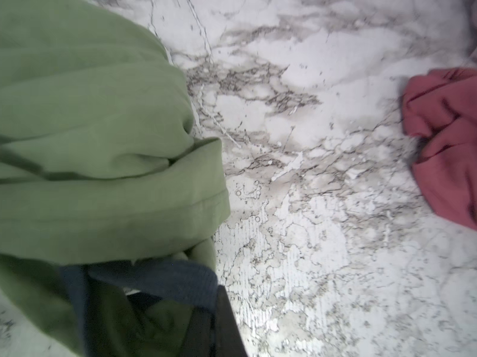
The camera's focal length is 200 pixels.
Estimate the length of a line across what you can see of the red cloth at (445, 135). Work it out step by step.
Real span ≈ 17.8 cm
Opposite edges: (445, 69), (445, 218)
Span in pixels = 218 - 69 = 149 px
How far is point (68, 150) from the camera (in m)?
0.109
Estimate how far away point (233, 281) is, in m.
0.185
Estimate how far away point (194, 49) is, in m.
0.229
